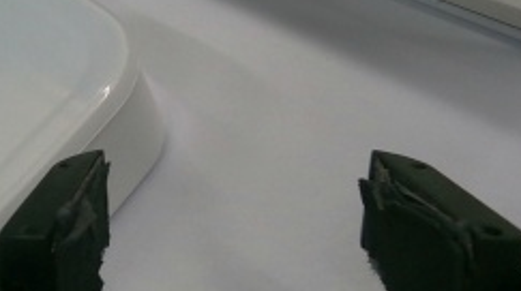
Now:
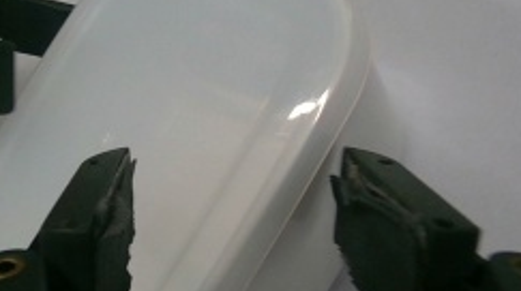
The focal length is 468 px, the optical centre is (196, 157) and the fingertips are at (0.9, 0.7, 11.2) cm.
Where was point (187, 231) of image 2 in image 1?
out of view
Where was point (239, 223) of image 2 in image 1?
[28, 170]
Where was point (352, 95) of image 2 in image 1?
[126, 90]
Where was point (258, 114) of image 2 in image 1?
[61, 99]
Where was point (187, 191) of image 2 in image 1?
out of view
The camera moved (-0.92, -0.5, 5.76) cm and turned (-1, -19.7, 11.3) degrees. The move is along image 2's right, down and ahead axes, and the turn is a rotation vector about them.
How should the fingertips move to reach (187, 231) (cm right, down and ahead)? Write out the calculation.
In image 1: out of view, so can't triangulate
Estimated depth ≈ 10.5 cm
Right of the camera = (x − centre x) × depth / focal length = (187 − 196) × 10.5 / 468 = -0.2 cm
Down from the camera = (y − centre y) × depth / focal length = (231 − 157) × 10.5 / 468 = 1.7 cm
Offset = (right, down, depth) − fingertips = (-0.2, 1.7, 10.5) − (0.9, 0.7, 11.2) = (-1.1, 1.0, -0.7) cm
Would the fingertips close on that exact spot? yes
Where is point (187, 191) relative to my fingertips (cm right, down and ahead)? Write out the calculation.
In image 1: out of view, so can't triangulate
Estimated depth ≈ 10.9 cm
Right of the camera = (x − centre x) × depth / focal length = (187 − 196) × 10.9 / 468 = -0.2 cm
Down from the camera = (y − centre y) × depth / focal length = (191 − 157) × 10.9 / 468 = 0.8 cm
Offset = (right, down, depth) − fingertips = (-0.2, 0.8, 10.9) − (0.9, 0.7, 11.2) = (-1.1, 0.1, -0.3) cm
Would the fingertips close on that exact spot? yes
